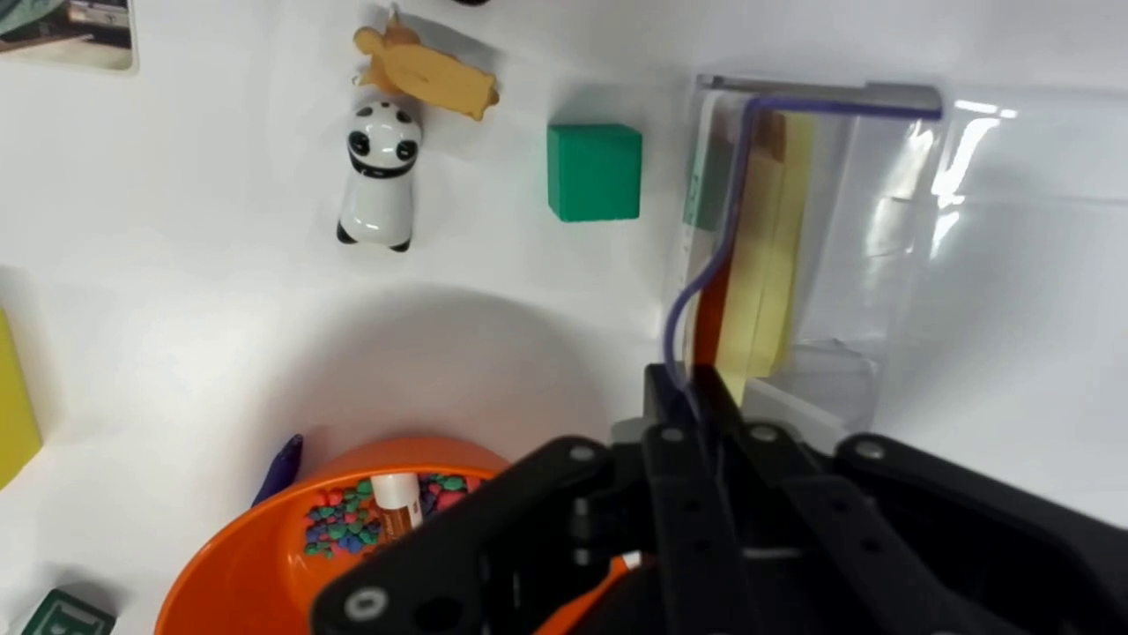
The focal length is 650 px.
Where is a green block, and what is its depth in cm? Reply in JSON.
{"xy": [593, 151], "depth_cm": 22.5}
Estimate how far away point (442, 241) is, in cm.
25.6
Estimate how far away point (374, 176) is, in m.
0.226
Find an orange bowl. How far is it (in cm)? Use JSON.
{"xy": [248, 585], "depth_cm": 27.6}
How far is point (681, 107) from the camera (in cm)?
25.1
